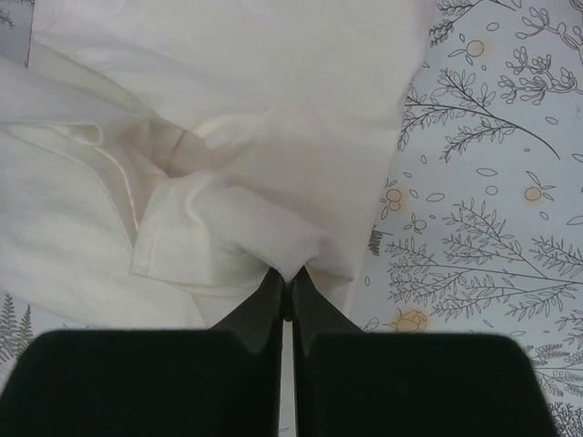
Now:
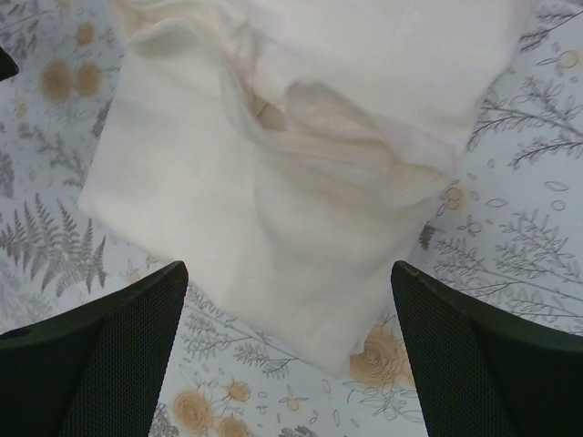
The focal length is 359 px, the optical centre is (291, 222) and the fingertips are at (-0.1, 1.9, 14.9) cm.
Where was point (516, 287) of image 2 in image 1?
[467, 275]
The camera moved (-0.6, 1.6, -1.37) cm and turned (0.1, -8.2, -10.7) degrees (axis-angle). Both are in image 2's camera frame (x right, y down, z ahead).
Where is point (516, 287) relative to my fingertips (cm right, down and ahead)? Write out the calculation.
In image 1: (467, 275)
Lens distortion: small
Without the rotation = (467, 275) rotated by (-0.1, 8.2, 10.7) degrees = (521, 320)
Shift in y = 320 - 287 = 33 px
Pixels from centre = 320 - 222 = 98 px
Depth = (focal length · move down - pixels from centre · move ahead) / shift = (359 · 1.6 - 98 · (-1.37)) / 33 = (574.4 - (-134.26)) / 33 = 708.66 / 33 = 21.5 cm
Right of the camera = (x - centre x) · depth / focal length = (516 - 291) · 21.5 / 359 = 13.5 cm
Down from the camera = (y - centre y) · depth / focal length = (287 - 222) · 21.5 / 359 = 3.9 cm
From the fingertips = (right, down, depth) - fingertips = (13.5, 3.9, 21.5) - (-0.1, 1.9, 14.9) = (13.6, 2.0, 6.6) cm
Between the fingers? no
